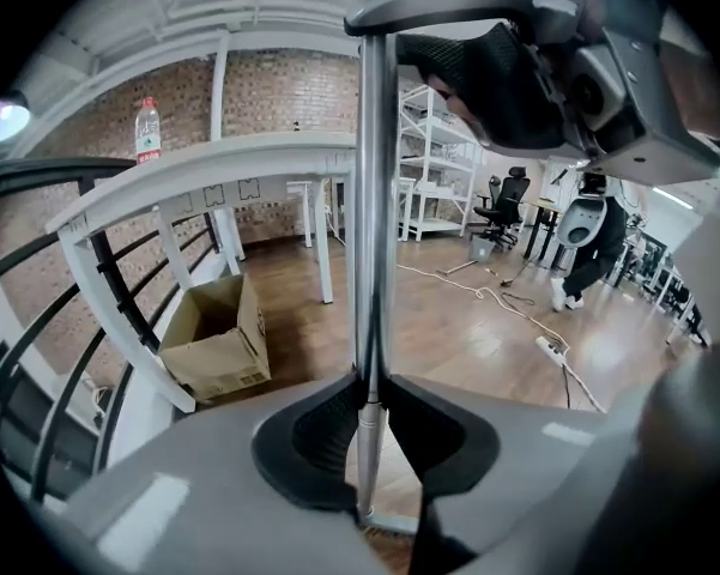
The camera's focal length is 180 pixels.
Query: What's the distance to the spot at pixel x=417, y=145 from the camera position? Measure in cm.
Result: 214.5 cm
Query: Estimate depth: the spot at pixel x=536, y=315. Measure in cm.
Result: 92.4 cm
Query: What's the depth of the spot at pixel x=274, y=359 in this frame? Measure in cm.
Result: 72.9 cm
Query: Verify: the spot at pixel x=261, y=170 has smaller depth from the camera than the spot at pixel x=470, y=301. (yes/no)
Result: yes
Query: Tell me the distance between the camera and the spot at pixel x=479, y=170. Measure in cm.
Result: 286.5 cm
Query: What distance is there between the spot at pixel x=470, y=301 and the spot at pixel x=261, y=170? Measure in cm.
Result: 125.8 cm
